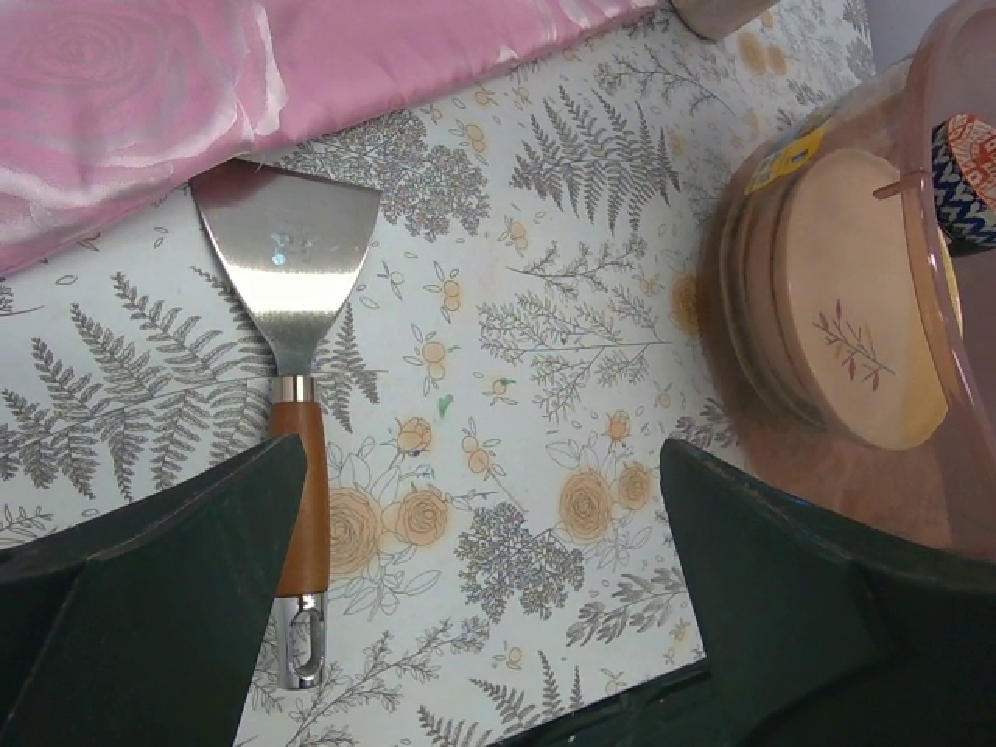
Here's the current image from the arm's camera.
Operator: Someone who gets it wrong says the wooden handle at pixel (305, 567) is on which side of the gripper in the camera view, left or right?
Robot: right
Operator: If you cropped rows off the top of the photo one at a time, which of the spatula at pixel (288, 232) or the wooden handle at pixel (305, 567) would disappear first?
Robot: the spatula
